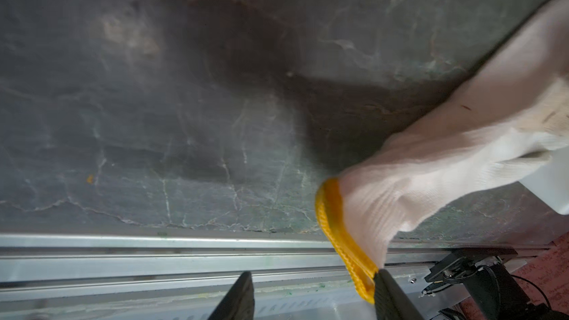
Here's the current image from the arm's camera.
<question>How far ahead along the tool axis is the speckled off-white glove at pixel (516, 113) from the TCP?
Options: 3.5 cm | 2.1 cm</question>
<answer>3.5 cm</answer>
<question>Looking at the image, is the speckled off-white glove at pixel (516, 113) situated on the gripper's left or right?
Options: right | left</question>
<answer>right</answer>
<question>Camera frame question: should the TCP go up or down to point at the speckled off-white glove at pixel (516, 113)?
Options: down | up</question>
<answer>up</answer>
